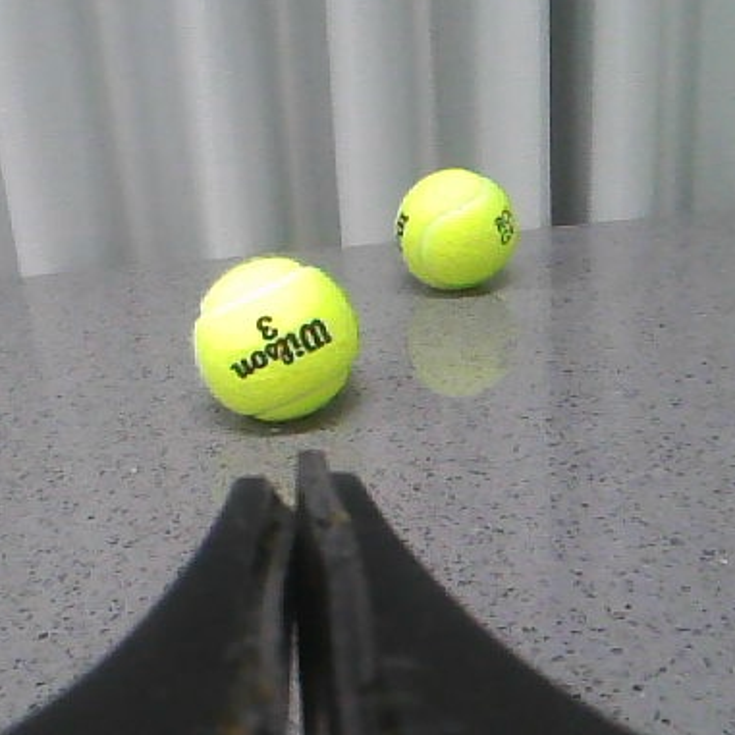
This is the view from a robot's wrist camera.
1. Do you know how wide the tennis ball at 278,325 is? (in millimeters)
~65 mm
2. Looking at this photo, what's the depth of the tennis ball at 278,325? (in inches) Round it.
~14 in
